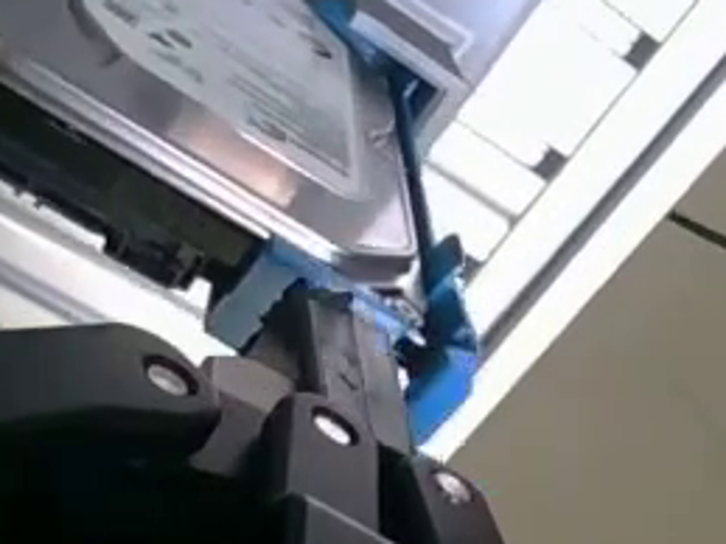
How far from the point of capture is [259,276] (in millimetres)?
177

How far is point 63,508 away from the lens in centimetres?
10.2

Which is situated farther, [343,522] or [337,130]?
[337,130]

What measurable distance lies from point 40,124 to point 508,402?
46.36 inches

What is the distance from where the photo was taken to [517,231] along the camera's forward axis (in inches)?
13.98

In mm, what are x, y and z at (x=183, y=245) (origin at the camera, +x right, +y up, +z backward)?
(-28, 4, -175)

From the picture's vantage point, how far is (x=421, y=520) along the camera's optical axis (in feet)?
0.384

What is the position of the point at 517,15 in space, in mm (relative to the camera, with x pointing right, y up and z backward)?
(42, 69, -318)

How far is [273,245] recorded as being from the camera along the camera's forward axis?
176 millimetres

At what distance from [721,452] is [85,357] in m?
1.372

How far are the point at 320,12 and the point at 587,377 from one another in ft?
3.477

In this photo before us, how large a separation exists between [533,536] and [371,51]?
3.956ft

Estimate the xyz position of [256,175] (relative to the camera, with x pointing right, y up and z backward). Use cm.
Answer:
(-1.8, 1.6, -18.5)

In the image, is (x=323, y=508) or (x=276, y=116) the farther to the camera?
(x=276, y=116)

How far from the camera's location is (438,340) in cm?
18.4

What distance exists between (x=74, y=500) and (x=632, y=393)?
127.1 cm

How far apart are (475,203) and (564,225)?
1.17 inches

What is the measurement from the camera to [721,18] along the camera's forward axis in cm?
32.9

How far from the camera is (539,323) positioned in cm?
36.9

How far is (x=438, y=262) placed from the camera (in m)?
0.205
